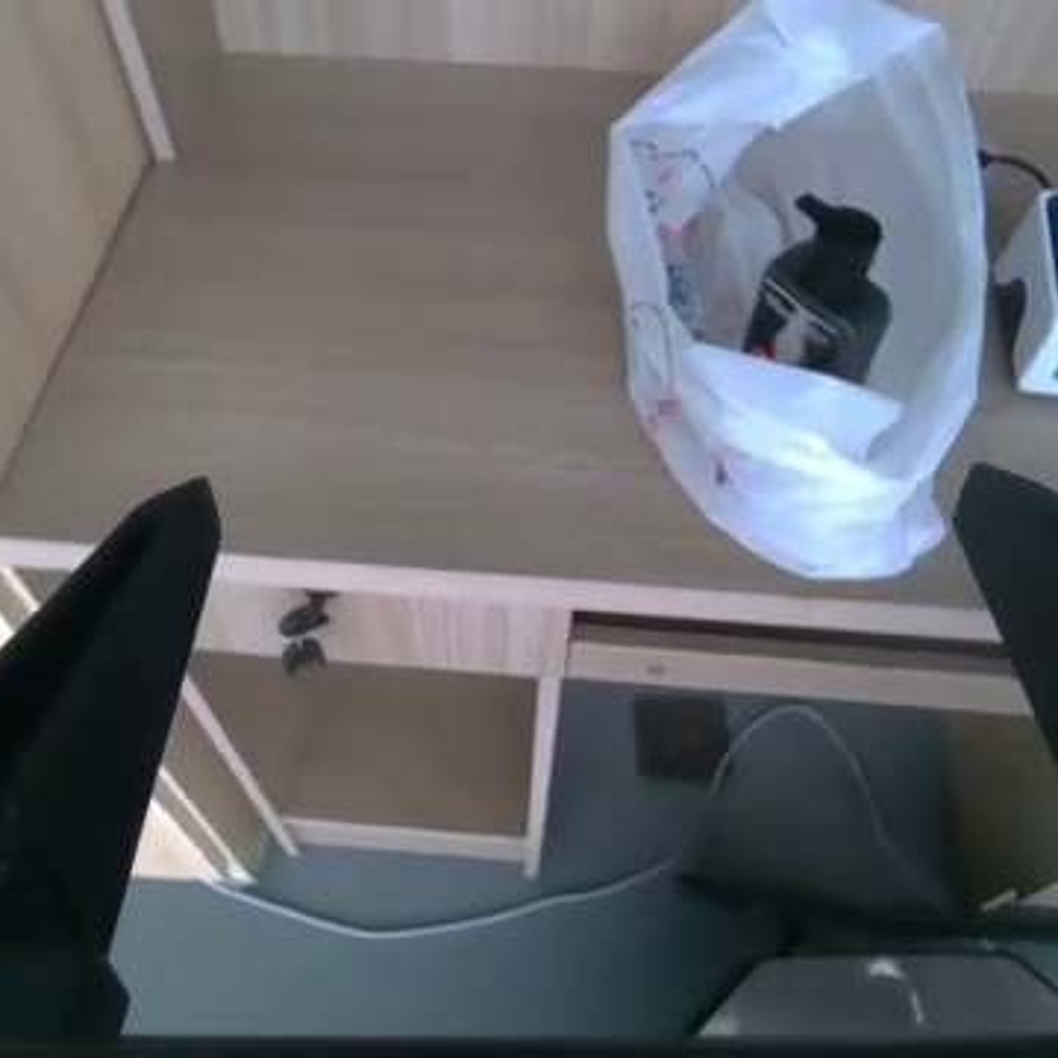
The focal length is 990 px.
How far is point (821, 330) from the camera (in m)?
0.492
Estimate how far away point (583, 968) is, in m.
1.081
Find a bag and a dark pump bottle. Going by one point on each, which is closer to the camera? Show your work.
Bag: at (809, 104), depth ≈ 63.5 cm
Dark pump bottle: at (824, 310), depth ≈ 48.8 cm
Compare the depths: 48.8 < 63.5
Closer: dark pump bottle
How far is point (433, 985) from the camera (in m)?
1.073
